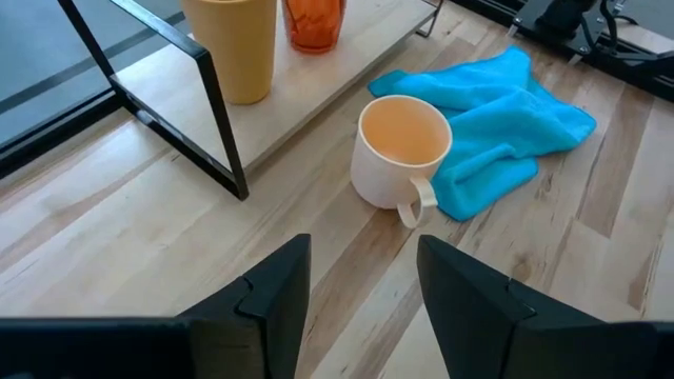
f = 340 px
1. Work out how far the gripper fingertips are from the mug at x=400, y=148. Tell me briefly.
Roughly 11.0 inches.
